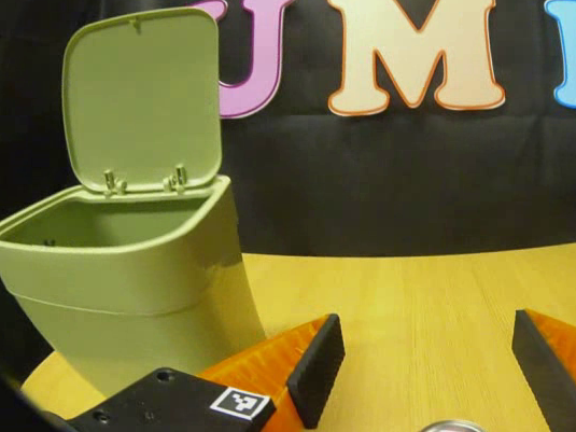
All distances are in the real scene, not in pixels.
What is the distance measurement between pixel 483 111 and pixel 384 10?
30.2cm

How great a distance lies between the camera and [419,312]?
493 mm

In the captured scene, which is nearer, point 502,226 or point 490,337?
point 490,337

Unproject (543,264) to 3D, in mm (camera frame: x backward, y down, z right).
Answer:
(-539, 131, 486)

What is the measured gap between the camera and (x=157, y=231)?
38.3 centimetres

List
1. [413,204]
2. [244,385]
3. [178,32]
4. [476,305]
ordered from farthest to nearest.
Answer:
[413,204] > [476,305] > [178,32] > [244,385]

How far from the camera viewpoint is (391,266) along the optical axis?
0.650m

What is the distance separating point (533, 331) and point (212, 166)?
12.64 inches

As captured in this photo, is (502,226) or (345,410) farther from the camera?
(502,226)

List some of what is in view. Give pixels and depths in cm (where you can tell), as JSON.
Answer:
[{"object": "table", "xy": [429, 298], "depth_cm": 52.4}, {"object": "bin", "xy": [116, 277]}]

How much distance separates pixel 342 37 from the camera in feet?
1.871

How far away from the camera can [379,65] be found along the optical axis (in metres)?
0.573

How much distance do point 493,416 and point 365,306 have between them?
0.291 meters

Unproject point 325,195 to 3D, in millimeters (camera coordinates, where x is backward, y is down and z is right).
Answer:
(-715, -48, 79)

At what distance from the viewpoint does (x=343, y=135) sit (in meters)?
0.647

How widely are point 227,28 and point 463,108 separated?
1.749 ft

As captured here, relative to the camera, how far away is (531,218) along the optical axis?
1.939 feet

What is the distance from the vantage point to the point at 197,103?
0.324 m
